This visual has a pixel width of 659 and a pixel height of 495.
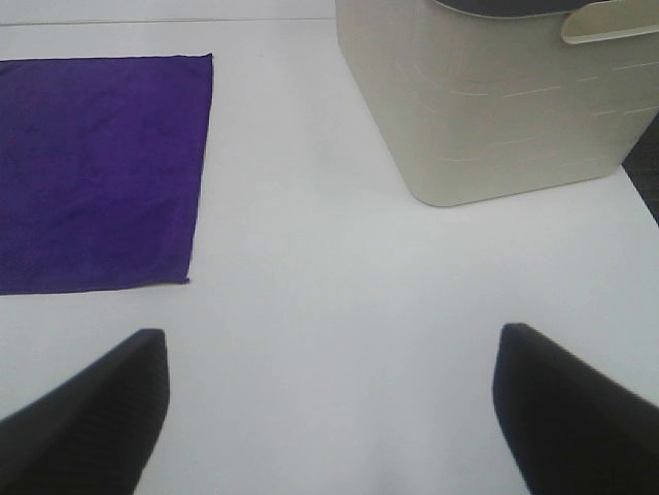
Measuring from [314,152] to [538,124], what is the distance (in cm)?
20.5

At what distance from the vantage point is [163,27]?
0.641 metres

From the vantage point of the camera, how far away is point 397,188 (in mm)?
476

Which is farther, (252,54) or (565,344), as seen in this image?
(252,54)

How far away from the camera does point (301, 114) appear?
0.540 metres

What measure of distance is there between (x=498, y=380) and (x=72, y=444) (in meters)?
0.087

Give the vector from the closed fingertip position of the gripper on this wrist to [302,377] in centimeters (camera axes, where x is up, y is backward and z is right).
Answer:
(-7.1, -23.5, -1.9)

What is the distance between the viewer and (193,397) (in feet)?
1.131

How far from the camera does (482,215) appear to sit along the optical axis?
18.00 inches

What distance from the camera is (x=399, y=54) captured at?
40.8 cm

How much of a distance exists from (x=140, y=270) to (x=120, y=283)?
0.017 m

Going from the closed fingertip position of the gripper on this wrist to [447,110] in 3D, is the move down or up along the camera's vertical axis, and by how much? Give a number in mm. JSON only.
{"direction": "up", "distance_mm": 116}

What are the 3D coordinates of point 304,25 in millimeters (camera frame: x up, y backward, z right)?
(258, -654, -32)

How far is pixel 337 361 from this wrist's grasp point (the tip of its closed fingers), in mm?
251

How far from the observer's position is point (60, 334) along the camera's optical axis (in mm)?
372

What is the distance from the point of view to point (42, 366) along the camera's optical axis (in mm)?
356

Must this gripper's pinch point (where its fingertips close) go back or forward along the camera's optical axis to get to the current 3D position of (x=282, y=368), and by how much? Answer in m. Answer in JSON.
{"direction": "forward", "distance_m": 0.239}

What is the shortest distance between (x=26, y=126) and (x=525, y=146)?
1.519ft

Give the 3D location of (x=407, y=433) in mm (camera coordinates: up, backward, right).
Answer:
(-131, -333, 50)

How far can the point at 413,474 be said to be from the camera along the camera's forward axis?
31.8cm

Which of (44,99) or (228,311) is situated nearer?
(228,311)

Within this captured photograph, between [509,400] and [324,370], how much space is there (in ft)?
0.845

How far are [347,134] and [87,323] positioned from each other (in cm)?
29.3

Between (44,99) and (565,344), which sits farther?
(44,99)

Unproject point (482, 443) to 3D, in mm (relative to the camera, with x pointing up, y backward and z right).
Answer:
(-136, -331, 97)
